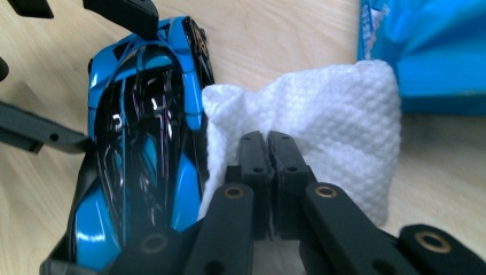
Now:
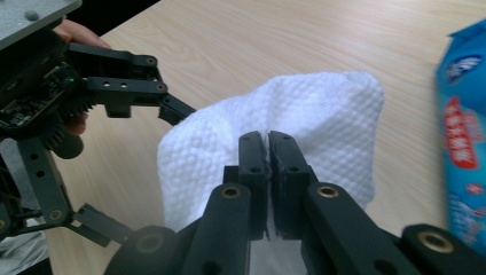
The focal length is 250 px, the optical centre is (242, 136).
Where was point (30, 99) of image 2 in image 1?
out of view
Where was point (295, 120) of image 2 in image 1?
moved
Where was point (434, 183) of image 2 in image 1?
[352, 13]
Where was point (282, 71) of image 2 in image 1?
out of view
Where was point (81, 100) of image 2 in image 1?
moved
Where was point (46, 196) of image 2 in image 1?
out of view
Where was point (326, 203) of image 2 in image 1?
on the gripper
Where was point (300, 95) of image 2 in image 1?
moved
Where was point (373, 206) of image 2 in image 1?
[271, 54]
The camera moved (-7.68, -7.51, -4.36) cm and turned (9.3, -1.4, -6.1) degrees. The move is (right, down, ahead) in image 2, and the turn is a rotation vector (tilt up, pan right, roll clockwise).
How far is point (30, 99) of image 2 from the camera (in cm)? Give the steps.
In image 1: out of view, so can't triangulate
Estimated depth ≈ 13.5 cm
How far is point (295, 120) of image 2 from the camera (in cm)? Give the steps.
In image 1: it moved, so can't triangulate
Estimated depth ≈ 9.5 cm
